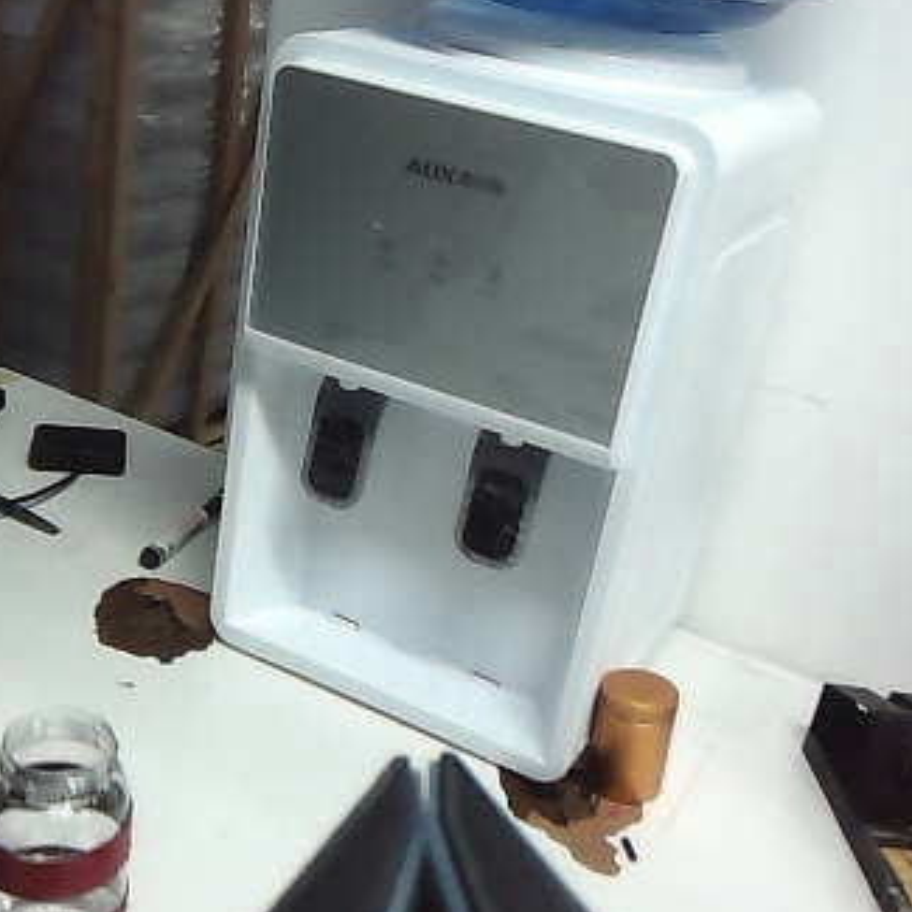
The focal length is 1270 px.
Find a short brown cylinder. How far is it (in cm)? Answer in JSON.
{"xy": [638, 702], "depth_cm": 72.8}
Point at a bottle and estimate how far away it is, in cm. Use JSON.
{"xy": [51, 815], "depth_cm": 50.6}
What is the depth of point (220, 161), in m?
2.61
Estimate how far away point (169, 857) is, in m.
0.65
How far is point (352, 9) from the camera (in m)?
0.90
